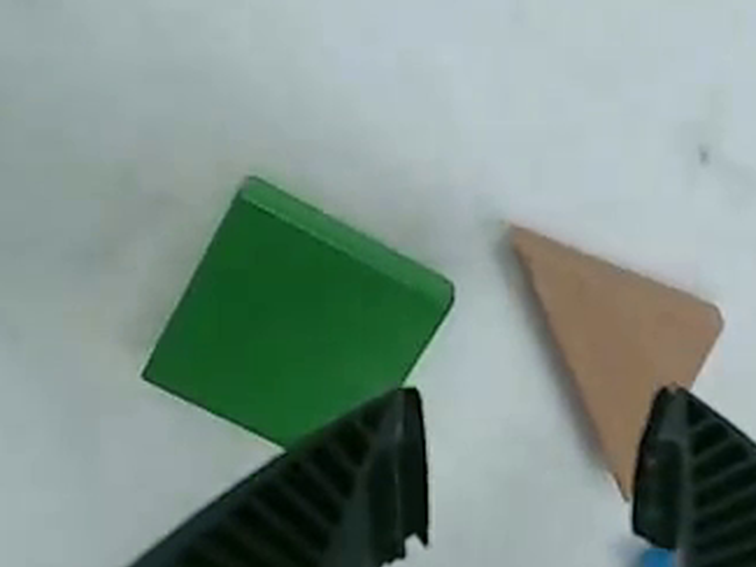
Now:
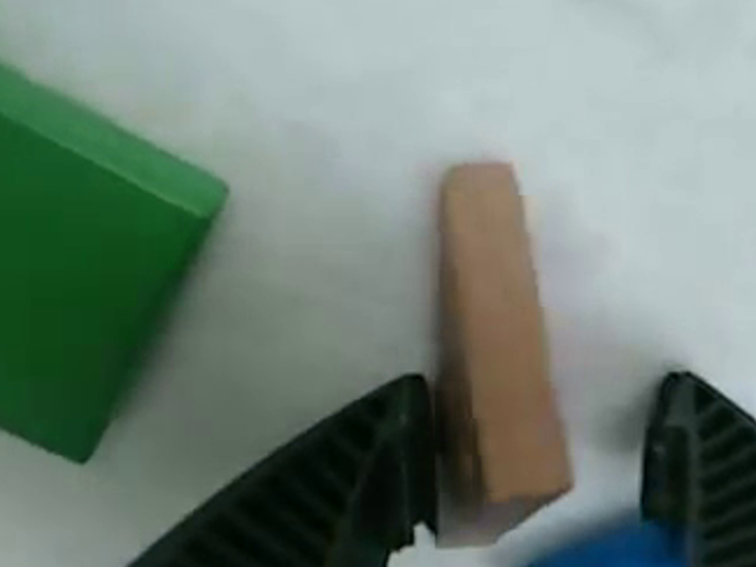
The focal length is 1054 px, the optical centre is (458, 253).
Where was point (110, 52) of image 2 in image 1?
[347, 177]
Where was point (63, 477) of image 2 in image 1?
hidden
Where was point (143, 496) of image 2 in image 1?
hidden
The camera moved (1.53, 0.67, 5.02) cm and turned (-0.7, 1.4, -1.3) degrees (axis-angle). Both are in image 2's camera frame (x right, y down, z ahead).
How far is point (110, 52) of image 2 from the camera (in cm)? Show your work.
Match in image 1: (347, 177)
Lens distortion: small
Without the rotation = (347, 177) rotated by (0.7, -1.4, 1.3) degrees = (323, 161)
Disparity in x = 323 - 110 = 213 px
Pixels from centre = 323 - 458 = -135 px
Depth = (focal length * move right - pixels from centre * move ahead) / disparity = (1054 * 1.53 - (-135) * 5.02) / 213 = (1612.62 - (-677.7)) / 213 = 2290.32 / 213 = 10.8 cm
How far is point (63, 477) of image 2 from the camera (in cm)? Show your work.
Match in image 1: hidden, so can't triangulate
Estimated depth ~ 12.9 cm
